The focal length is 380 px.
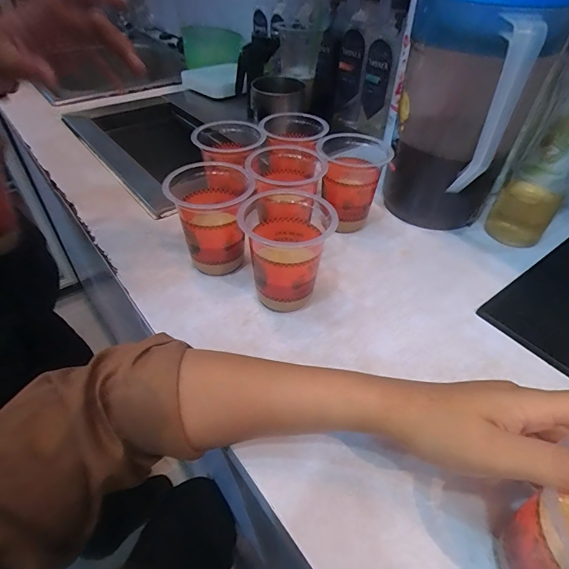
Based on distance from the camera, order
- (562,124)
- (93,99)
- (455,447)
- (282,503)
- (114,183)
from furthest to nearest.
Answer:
(93,99), (114,183), (562,124), (282,503), (455,447)

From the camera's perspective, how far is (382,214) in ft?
1.750

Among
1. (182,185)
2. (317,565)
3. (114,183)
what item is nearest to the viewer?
(317,565)

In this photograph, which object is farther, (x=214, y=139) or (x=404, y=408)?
(x=214, y=139)

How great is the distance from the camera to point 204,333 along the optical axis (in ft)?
1.242

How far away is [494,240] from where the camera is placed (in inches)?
19.95

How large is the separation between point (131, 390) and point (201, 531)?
618mm

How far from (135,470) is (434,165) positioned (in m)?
0.474

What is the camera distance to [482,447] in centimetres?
19.9

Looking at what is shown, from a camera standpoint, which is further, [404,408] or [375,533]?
[375,533]

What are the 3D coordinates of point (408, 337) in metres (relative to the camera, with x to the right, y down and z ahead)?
(0.126, 0.054, 0.385)

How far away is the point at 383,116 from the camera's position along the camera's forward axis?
0.696 meters

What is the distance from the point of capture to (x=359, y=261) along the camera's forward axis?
463 mm

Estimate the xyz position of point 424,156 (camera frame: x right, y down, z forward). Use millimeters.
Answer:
(181, -165, 491)

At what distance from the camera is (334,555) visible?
250 millimetres

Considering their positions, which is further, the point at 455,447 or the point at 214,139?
the point at 214,139

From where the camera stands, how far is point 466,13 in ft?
1.284

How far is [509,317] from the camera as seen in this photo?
0.403 meters

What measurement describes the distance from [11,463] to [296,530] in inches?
7.43

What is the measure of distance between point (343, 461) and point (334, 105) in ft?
2.278

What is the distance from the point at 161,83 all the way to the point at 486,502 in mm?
1042

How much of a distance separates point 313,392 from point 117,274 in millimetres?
299

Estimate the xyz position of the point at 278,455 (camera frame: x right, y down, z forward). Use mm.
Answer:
(-5, 134, 297)
